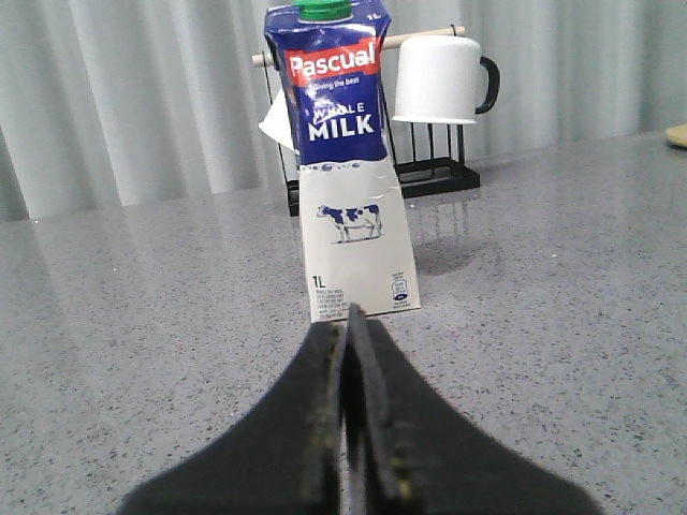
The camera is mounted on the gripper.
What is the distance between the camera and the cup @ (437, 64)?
541 mm
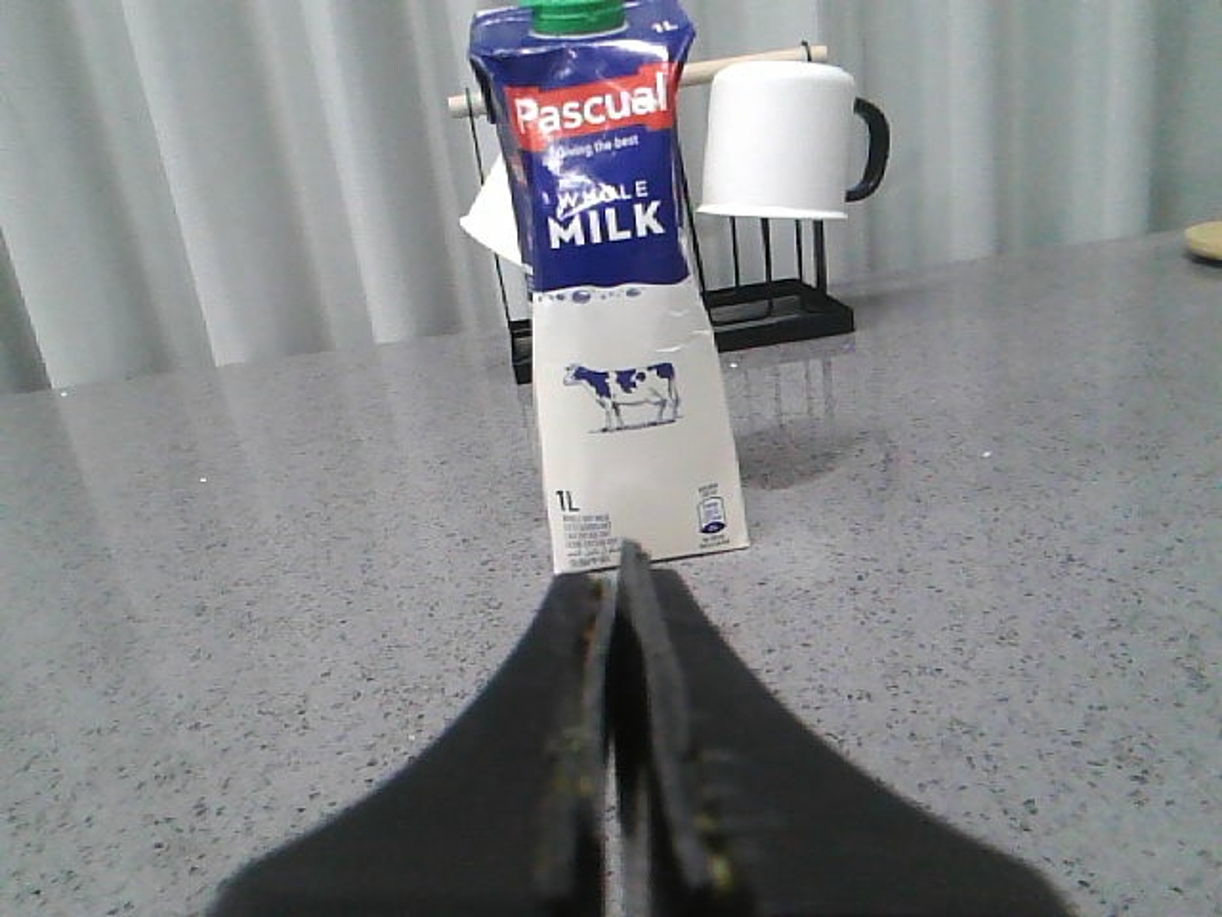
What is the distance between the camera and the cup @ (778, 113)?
540 mm
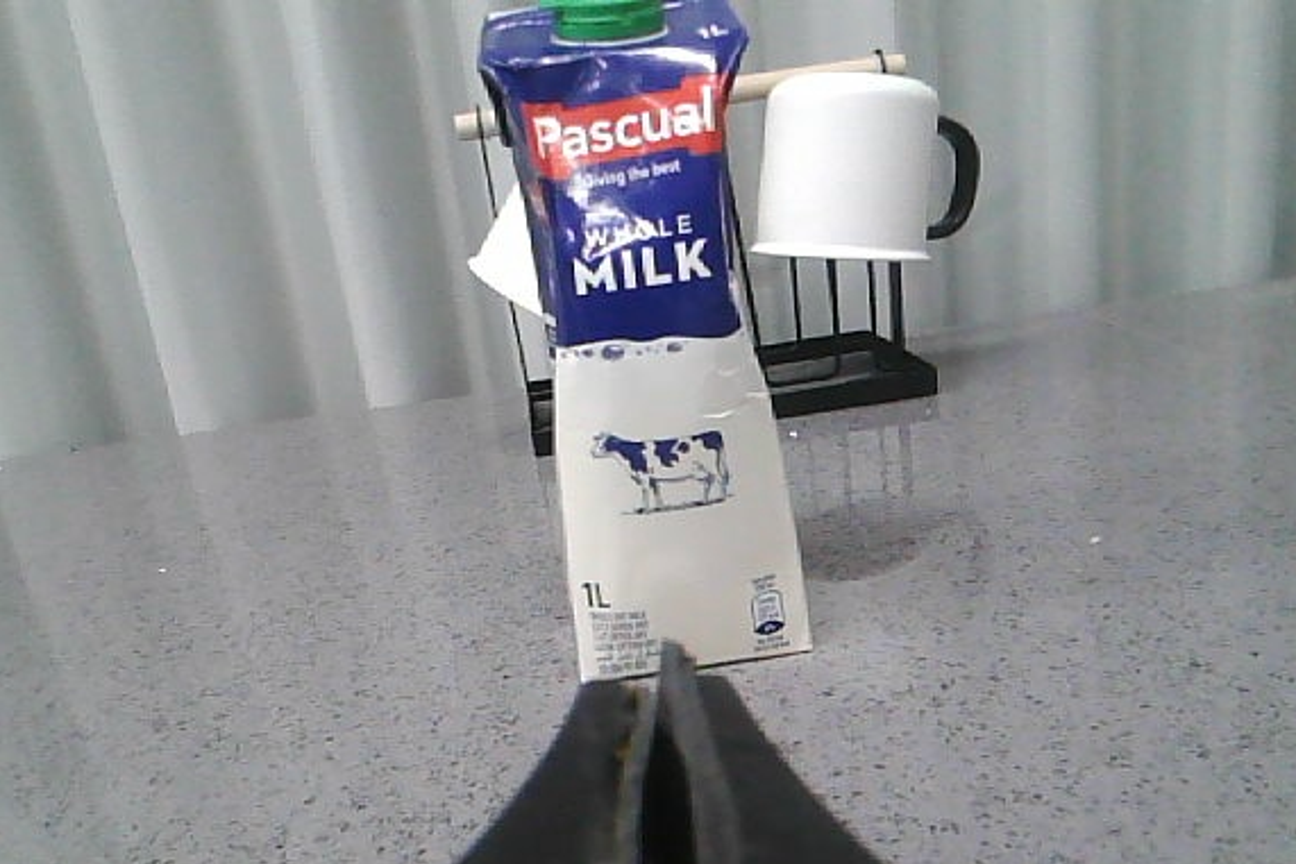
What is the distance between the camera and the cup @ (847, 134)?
540 mm
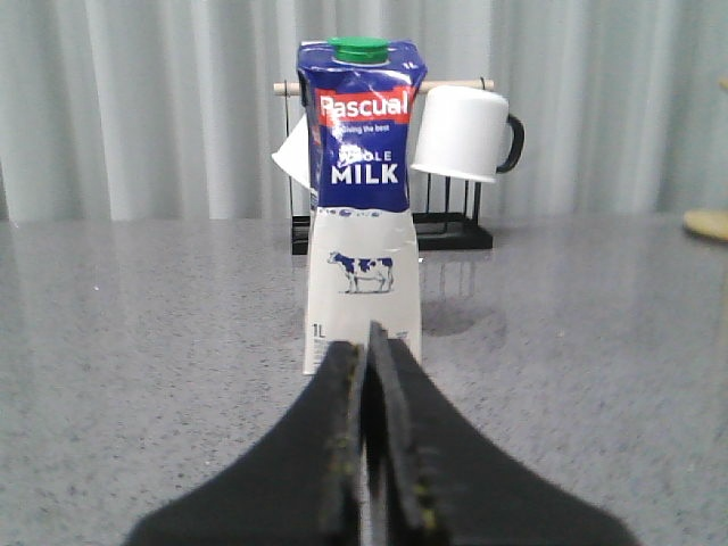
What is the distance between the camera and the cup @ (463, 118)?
559 mm
